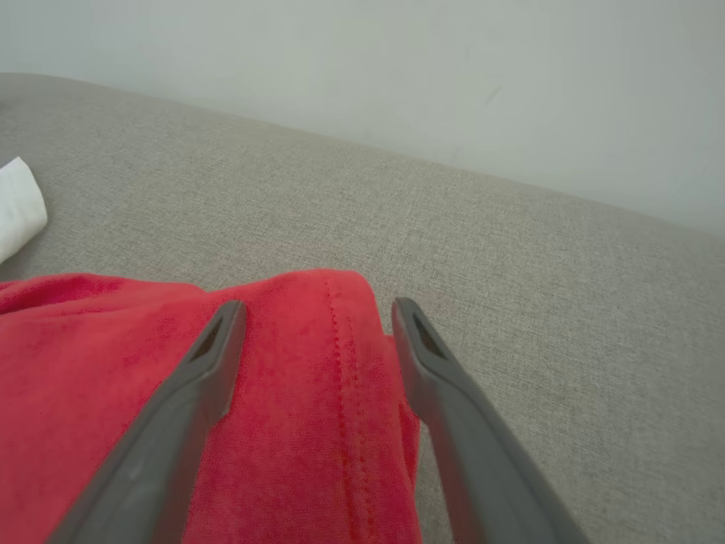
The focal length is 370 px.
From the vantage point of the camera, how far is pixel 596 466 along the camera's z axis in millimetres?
133

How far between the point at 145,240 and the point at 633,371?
24.3cm

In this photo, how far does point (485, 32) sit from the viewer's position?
340 mm

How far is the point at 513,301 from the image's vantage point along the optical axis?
7.22 inches

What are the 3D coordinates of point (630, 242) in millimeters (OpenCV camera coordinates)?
(153, -16, 224)

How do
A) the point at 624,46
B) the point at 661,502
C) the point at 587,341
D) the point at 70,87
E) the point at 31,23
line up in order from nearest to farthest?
the point at 661,502 → the point at 587,341 → the point at 624,46 → the point at 70,87 → the point at 31,23

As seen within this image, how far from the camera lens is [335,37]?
1.258 ft

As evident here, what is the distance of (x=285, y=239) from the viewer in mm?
203

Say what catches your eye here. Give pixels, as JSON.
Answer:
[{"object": "stitched red hem", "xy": [358, 395]}]

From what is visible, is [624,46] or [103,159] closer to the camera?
[103,159]

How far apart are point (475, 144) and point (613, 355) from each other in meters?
0.291

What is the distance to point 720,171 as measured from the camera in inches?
13.45

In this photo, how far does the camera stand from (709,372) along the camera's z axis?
0.539 ft

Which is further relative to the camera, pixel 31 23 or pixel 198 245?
pixel 31 23

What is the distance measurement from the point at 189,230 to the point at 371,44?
0.927 ft

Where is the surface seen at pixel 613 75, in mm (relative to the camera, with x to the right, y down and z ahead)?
(206, -161, 327)

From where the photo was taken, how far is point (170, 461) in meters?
0.061

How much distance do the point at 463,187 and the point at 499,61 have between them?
169 mm
